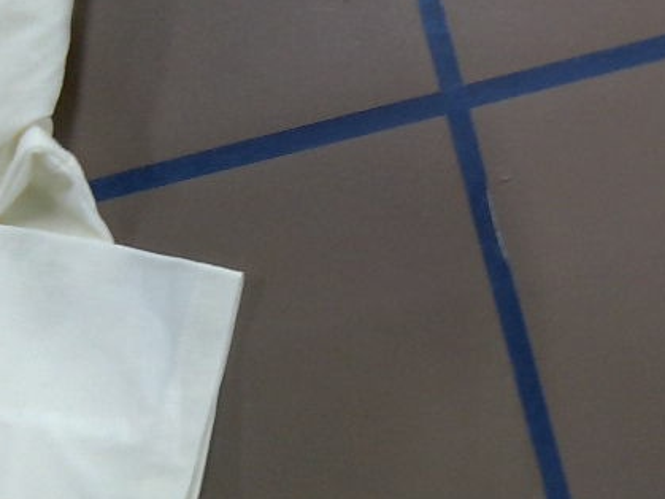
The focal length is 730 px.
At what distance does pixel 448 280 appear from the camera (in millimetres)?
298

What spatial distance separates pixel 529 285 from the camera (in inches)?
11.60

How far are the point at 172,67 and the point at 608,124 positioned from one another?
0.183 m

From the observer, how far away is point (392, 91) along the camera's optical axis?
11.97 inches

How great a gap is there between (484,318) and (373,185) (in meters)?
0.071

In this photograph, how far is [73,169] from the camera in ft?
0.993

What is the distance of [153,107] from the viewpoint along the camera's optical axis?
314 mm

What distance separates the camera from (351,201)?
11.95 inches

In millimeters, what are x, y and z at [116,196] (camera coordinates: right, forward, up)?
(-89, 314, 22)

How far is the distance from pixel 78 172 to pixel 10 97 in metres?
0.045

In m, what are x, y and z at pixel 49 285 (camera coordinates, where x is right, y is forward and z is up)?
(-0.114, 0.307, -0.015)

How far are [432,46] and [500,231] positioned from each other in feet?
0.267

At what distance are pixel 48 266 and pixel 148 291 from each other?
0.041m

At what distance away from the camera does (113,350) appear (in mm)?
304

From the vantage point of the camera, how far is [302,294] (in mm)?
304

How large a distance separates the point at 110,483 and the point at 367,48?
0.205m

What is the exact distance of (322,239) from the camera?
30.4 cm

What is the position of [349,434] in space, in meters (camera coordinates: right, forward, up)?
(0.007, 0.299, -0.075)
